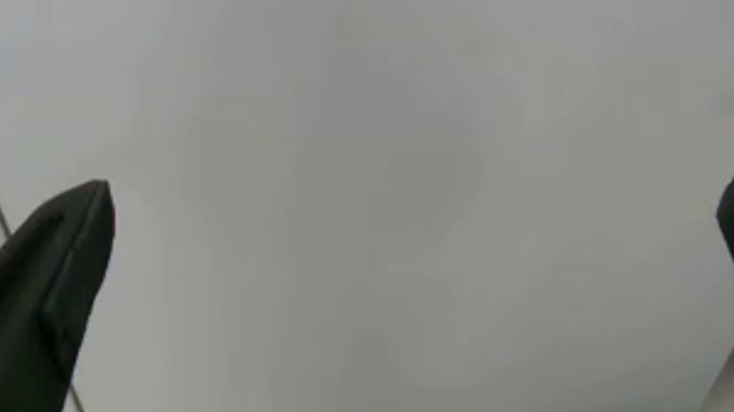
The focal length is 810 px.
Quick one: depth of point (195, 293)? Measure in centimeters. Digits only.
30.3
Say the depth of point (173, 229). Measure in centimeters. Digits only.
28.0
Would you say point (641, 231) lies more than 18 centimetres from where the camera is? Reply YES or NO.
YES
